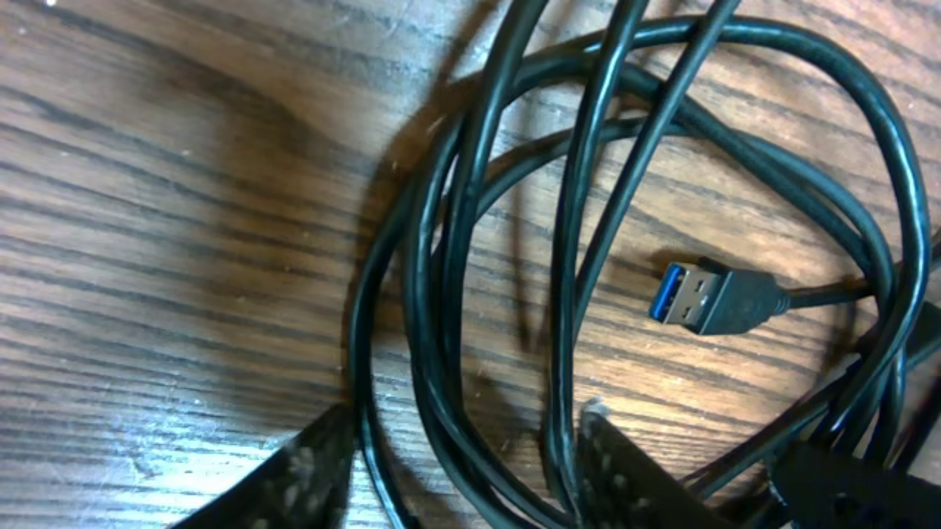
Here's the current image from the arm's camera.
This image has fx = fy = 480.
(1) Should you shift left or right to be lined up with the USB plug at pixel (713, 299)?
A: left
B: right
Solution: B
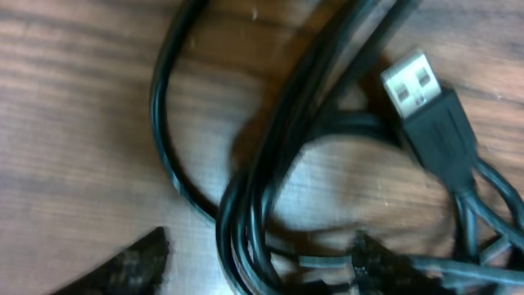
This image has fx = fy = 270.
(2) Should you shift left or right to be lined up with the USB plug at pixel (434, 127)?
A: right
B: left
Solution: A
